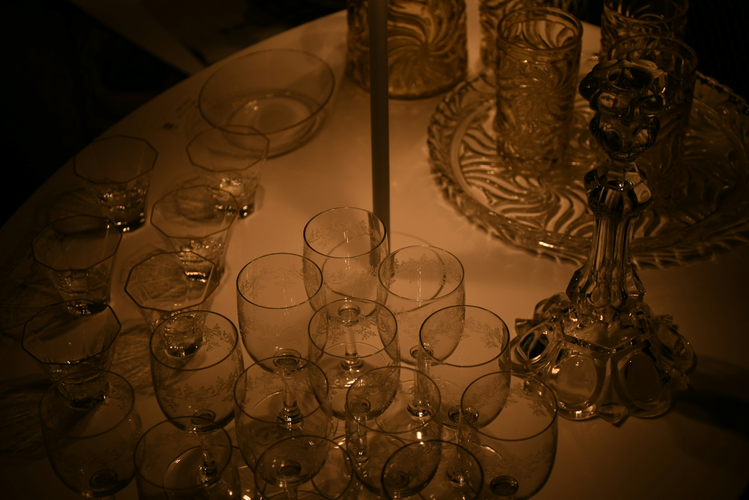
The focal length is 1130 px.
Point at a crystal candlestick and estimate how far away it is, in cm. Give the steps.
Pixel: (609, 287)
Opposite edges: (600, 416), (627, 62)
Size in pixels = √((627 - 600)² + (416 - 62)²) = 355 px
Real size ≈ 22.9 cm
Distance = focal length · real size / size in pixels = 1130 · 22.9 / 355 = 72.9 cm
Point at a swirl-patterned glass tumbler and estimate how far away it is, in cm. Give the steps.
Pixel: (535, 86)
Opposite edges: (528, 171), (543, 7)
Size in pixels = √((543 - 528)² + (171 - 7)²) = 165 px
Real size ≈ 12.9 cm
Distance = focal length · real size / size in pixels = 1130 · 12.9 / 165 = 88.3 cm
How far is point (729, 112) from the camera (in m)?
0.94
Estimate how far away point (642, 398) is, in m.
0.73
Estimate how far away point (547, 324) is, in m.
0.77
